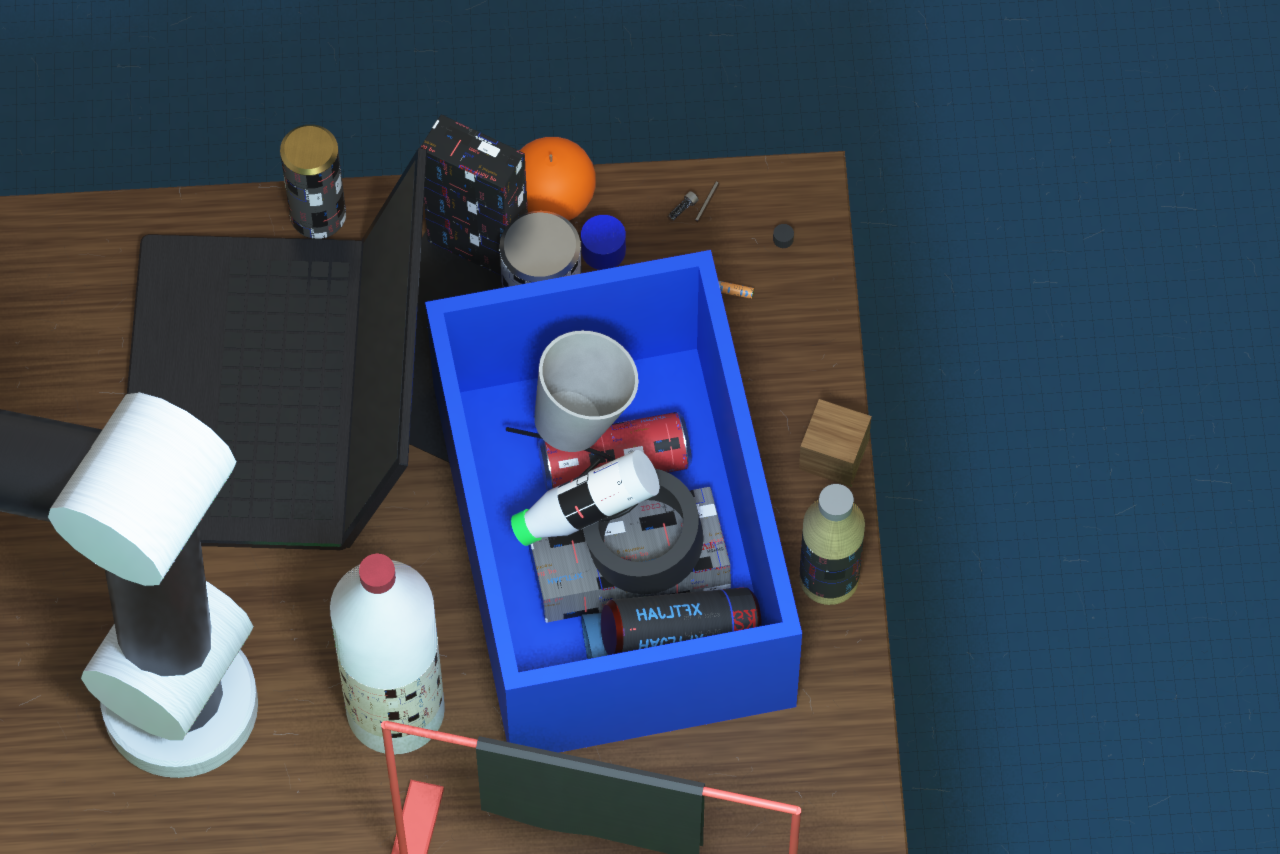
Measured point to point, point (489, 263) and the battery at pixel (736, 289) are 0.8ft apart.
The bolt at pixel (683, 205) and the cap at pixel (783, 236) sit about 0.3ft from each other.
For the bolt at pixel (683, 205) versus point (51, 129), the deeper object is point (51, 129).
Seen from the camera, the battery at pixel (736, 289) lies at a depth of 13.9ft.
Of the two, point (489, 263) and point (1061, 545), the one nearest the camera is point (489, 263).
